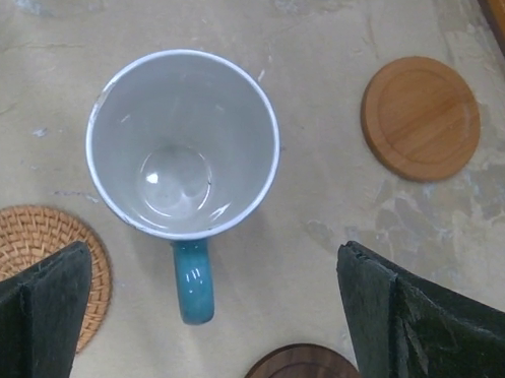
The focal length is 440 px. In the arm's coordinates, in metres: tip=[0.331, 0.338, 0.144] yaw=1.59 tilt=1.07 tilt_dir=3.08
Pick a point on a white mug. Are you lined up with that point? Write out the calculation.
White mug: pixel (182, 139)
Going straight down, the gripper lands at: (201, 257)
Gap right in the image ≈ -0.005 m
Gap up in the image ≈ 0.078 m
Image right, in the arm's axes = (cos(yaw), sin(yaw)) = (cos(1.59), sin(1.59)) = (-0.019, 1.000)
Image up, in the arm's axes = (-sin(yaw), cos(yaw)) = (-1.000, -0.019)
Move = gap right · image right + gap up · image up = -0.005 · (-0.019, 1.000) + 0.078 · (-1.000, -0.019) = (-0.078, -0.006) m
New position = tip + move = (0.331, 0.338) + (-0.078, -0.006) = (0.253, 0.332) m
Length of the move = √((-0.078)² + (-0.006)²) = 0.078 m
Lined up (within 0.02 m)? 0.078 ≥ 0.02, so no
